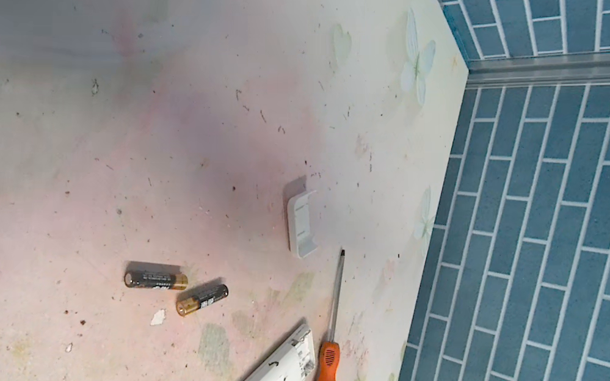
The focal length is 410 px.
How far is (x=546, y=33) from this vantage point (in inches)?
26.77

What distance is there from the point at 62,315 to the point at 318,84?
0.279 m

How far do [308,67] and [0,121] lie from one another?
24.9 cm

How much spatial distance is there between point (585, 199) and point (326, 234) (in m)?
0.478

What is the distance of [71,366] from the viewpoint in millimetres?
222

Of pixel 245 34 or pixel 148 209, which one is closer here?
pixel 148 209

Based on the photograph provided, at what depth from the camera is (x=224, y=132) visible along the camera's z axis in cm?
31.0

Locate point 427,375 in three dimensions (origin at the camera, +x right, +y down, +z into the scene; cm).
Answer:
(22.8, 32.3, 72.6)

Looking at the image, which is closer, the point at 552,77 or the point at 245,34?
the point at 245,34

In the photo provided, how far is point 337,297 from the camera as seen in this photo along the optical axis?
0.472 m

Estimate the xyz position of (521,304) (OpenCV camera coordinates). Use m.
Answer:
(0.361, 0.182, 0.677)

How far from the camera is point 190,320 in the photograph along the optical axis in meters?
0.293

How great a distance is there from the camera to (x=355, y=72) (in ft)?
1.491

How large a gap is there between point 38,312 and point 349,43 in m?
0.351

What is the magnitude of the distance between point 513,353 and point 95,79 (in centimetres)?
70.4

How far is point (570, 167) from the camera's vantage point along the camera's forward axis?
696mm

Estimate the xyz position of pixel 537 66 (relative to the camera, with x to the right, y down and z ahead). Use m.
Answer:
(0.380, -0.180, 0.744)

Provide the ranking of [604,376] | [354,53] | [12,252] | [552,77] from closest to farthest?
[12,252], [354,53], [604,376], [552,77]

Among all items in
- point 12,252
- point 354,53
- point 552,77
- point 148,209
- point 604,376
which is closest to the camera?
point 12,252

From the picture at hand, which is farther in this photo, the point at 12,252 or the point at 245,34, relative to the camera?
the point at 245,34

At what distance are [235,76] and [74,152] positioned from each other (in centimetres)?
13.0

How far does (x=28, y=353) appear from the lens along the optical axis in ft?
0.667

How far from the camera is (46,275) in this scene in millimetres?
211
